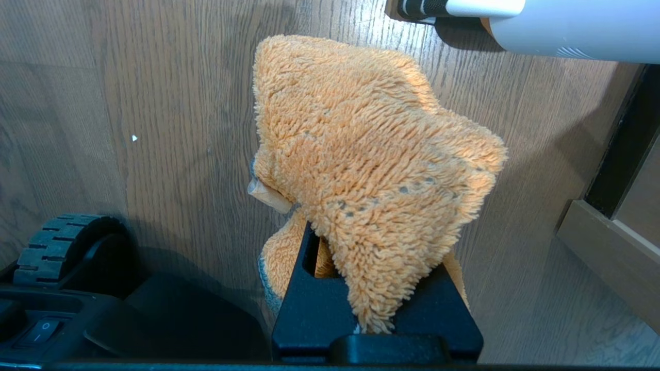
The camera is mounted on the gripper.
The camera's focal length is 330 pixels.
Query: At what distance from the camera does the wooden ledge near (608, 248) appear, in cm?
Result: Estimated at 35.1 centimeters.
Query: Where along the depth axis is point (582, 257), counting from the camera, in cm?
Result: It's roughly 39.4 centimeters from the lens.
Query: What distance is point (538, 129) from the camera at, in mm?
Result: It's about 394 millimeters away.
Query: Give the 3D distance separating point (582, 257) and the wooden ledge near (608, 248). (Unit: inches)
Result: It comes to 1.9 inches.
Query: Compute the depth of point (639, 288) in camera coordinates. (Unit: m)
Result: The depth is 0.316 meters.
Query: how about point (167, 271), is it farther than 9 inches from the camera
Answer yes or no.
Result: Yes
